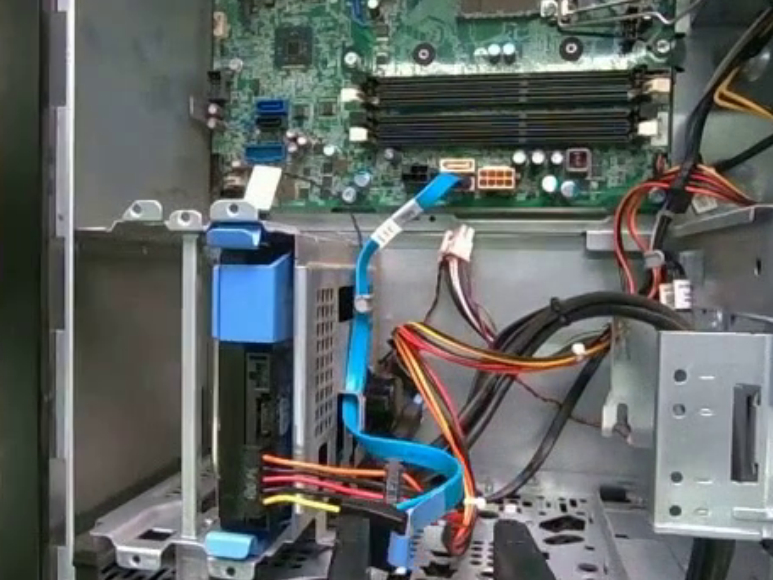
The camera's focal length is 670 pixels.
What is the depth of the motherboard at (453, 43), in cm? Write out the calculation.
Actual span ≈ 24.6 cm
Opposite edges: (214, 43), (677, 43)
Apparent span = 677 − 214 = 463 px
Depth = focal length × actual span ÷ apparent span = 670 × 24.6 ÷ 463 = 35.6 cm
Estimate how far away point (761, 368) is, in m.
0.19
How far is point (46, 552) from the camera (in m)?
0.23
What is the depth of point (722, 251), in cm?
25.3
